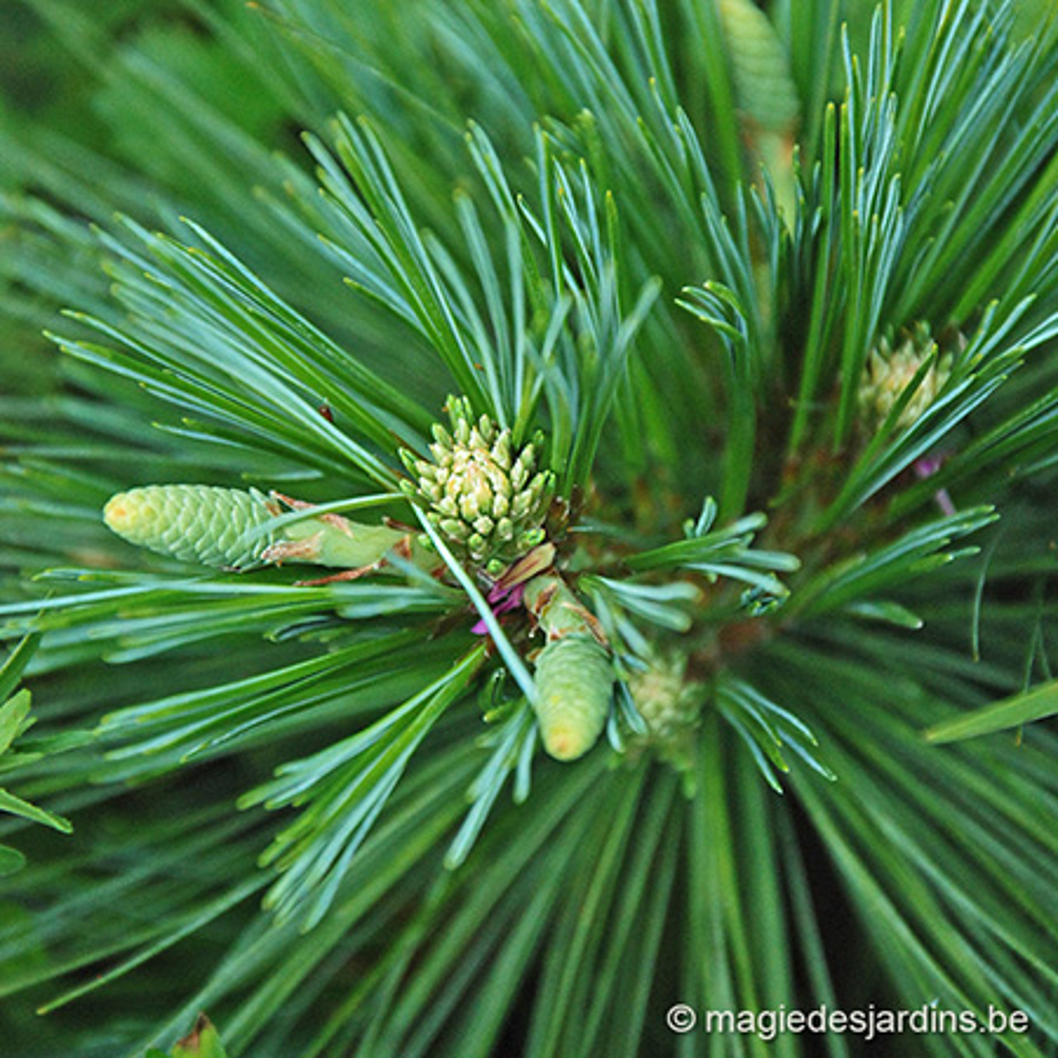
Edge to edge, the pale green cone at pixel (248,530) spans 0.9 cm.
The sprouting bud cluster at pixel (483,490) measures 1.6 cm across.
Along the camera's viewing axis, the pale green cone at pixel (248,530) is 19.2 cm out.
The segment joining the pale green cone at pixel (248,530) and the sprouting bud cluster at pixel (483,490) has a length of 2.8 cm.
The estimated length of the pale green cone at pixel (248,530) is 3.9 cm.
